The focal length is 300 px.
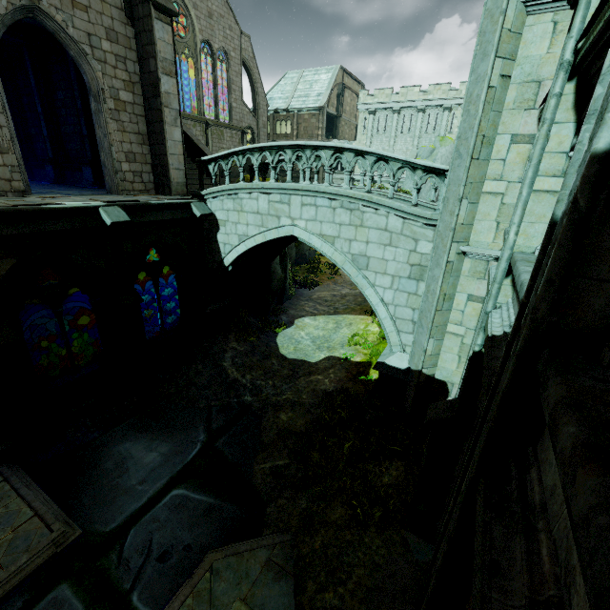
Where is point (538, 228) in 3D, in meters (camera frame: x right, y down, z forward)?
(3.14, -1.03, 4.11)

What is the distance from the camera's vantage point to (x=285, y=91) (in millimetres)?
46594

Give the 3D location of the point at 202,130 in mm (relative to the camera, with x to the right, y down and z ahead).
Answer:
(-10671, -18216, 31766)

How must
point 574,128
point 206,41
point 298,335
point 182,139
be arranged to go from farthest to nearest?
point 206,41 > point 298,335 > point 182,139 > point 574,128

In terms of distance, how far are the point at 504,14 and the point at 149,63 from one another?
11.1 metres

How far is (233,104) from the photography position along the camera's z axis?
114 ft

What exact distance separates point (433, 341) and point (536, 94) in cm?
588

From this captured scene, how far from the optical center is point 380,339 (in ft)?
44.3

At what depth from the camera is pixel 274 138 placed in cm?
4788

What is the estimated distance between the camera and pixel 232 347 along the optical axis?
12906 mm

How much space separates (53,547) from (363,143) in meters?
49.2

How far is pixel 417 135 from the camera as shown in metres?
40.3

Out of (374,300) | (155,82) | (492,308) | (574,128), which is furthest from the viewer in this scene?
(155,82)

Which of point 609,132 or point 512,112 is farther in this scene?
point 512,112

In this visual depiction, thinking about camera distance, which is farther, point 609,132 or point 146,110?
point 146,110

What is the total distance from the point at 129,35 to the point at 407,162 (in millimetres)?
10868

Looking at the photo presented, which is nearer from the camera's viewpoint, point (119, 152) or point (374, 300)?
point (374, 300)

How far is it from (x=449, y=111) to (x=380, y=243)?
39.7m

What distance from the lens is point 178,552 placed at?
650 cm

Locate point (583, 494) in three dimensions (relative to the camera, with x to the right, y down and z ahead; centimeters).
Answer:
(87, 59, 95)

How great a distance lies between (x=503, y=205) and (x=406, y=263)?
2638mm

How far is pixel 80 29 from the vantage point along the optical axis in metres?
9.51

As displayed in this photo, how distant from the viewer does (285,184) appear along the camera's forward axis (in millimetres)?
9672
